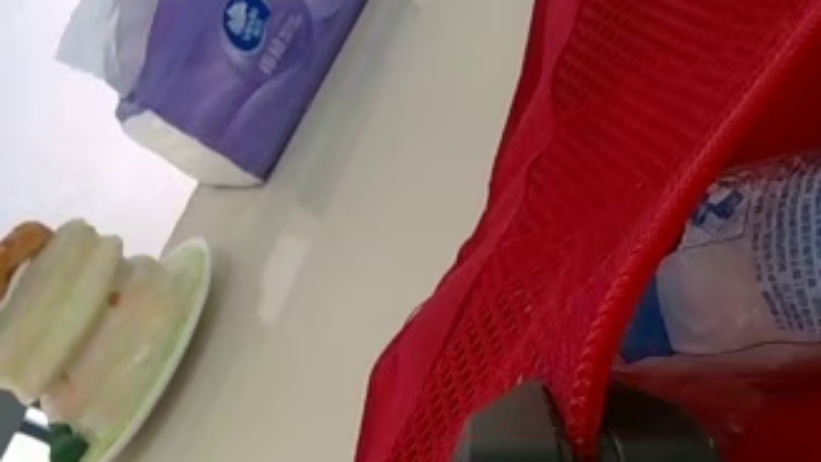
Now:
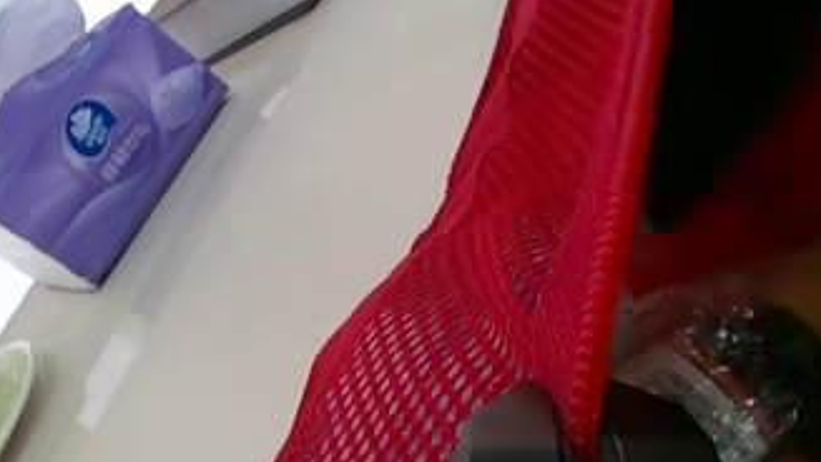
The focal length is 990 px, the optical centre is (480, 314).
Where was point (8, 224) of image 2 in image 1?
[176, 122]
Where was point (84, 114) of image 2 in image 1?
[239, 7]
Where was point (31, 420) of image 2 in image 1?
[213, 313]
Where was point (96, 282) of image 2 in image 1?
[262, 176]
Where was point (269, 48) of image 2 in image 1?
out of view
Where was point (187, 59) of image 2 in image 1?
out of view
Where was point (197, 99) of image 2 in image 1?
out of view
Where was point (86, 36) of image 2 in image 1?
out of view
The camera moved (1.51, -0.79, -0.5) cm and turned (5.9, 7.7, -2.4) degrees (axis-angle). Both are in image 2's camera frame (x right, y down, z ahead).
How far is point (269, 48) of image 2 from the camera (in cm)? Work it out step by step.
Same point in image 1: out of view, so can't triangulate
Estimated depth ≈ 49.1 cm
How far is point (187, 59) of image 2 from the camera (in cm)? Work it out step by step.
Same point in image 1: out of view, so can't triangulate
Estimated depth ≈ 46.7 cm
